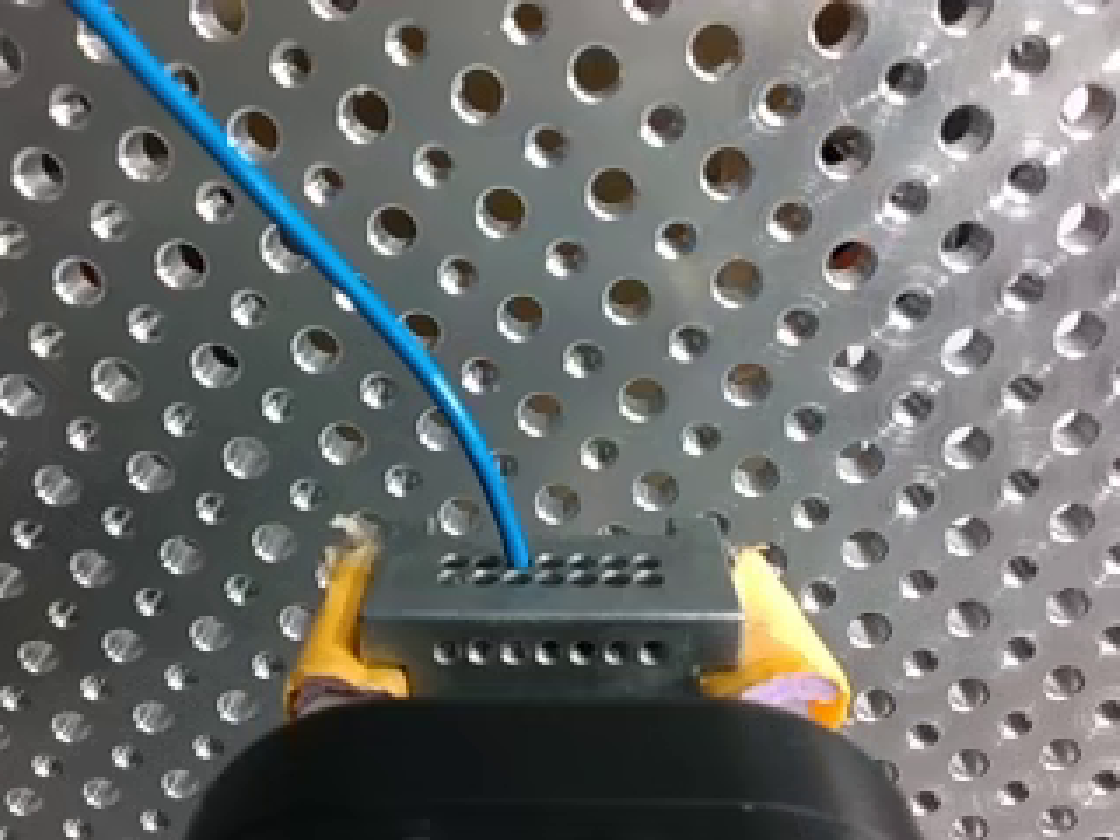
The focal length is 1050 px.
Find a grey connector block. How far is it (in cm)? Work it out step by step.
Pixel: (607, 621)
Edge pixels: (365, 609), (740, 609)
Span in pixels = 740 - 365 = 375 px
Real span ≈ 4.2 cm
Depth = focal length * real span / span in pixels = 1050 * 4.2 / 375 = 11.8 cm
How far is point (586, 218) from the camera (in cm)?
18.8
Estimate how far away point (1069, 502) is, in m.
0.209
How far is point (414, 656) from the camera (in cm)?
12.0
